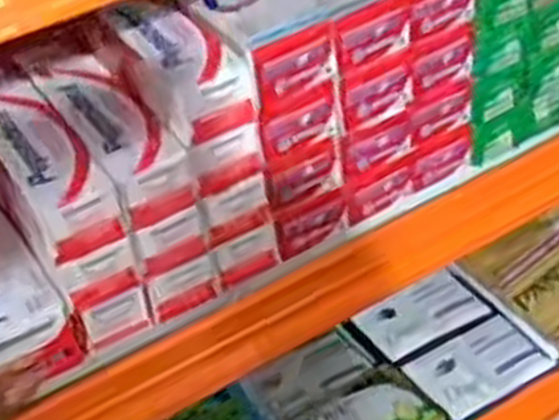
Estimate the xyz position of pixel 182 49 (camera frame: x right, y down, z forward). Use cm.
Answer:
(-4.0, -6.6, 43.0)

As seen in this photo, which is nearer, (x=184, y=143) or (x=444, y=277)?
(x=184, y=143)

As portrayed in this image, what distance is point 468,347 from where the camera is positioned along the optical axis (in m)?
0.695

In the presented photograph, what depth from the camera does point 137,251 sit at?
43.3cm

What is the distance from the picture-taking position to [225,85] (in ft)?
1.367

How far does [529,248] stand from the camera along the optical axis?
716 millimetres

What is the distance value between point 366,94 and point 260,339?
23.4 cm

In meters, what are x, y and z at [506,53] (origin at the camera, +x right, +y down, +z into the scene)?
(0.109, -0.075, 0.498)

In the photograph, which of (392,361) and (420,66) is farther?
(392,361)

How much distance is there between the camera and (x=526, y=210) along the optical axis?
63.9 cm

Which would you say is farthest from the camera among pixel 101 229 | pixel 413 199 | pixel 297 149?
pixel 413 199

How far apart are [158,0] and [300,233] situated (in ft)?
0.406

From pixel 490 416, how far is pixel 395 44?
0.317 metres

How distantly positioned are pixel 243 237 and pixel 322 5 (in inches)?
4.25

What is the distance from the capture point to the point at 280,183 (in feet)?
1.519

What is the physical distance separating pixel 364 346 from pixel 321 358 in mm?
31

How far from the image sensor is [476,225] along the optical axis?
2.090ft

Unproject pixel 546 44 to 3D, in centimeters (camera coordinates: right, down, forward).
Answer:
(13.2, -8.2, 51.2)

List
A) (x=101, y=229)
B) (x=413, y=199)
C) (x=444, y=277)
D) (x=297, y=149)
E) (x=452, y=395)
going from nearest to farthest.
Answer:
(x=101, y=229) < (x=297, y=149) < (x=413, y=199) < (x=452, y=395) < (x=444, y=277)

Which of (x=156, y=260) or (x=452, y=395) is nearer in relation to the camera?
(x=156, y=260)

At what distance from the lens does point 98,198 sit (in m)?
0.412

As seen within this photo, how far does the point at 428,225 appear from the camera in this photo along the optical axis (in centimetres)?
62.7

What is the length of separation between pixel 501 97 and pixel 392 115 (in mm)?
69
